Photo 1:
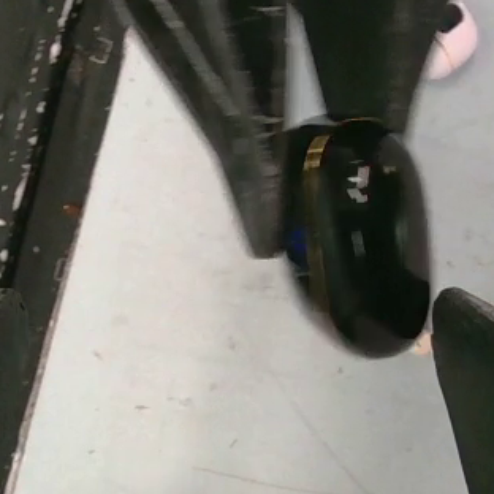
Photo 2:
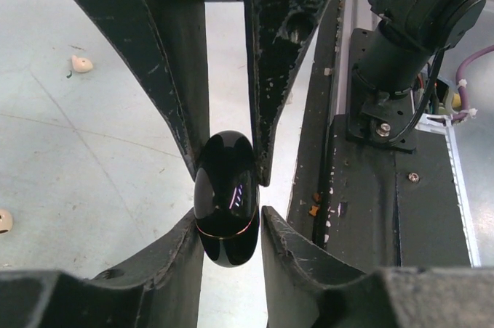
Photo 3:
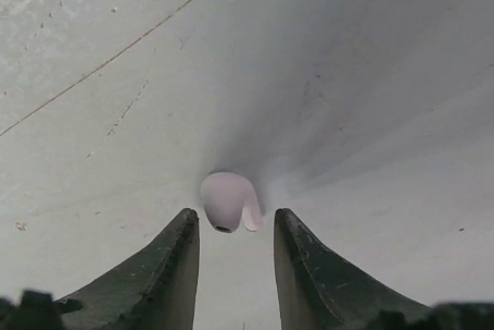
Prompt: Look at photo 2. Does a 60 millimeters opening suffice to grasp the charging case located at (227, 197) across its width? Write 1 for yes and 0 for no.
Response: 1

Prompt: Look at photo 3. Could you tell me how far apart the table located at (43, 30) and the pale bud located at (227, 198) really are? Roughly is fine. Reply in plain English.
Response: I get 72 millimeters.

